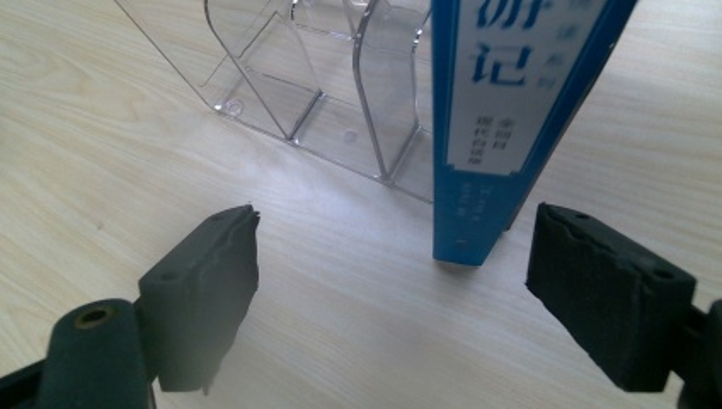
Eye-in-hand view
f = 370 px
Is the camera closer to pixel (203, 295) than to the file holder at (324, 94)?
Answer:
yes
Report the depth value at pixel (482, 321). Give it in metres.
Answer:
about 0.20 metres
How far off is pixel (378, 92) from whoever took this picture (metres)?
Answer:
about 0.17 metres
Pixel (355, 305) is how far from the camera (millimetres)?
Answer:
about 218 millimetres
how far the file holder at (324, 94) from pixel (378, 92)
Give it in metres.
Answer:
about 0.11 metres
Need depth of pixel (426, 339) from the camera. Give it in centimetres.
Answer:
about 20 centimetres
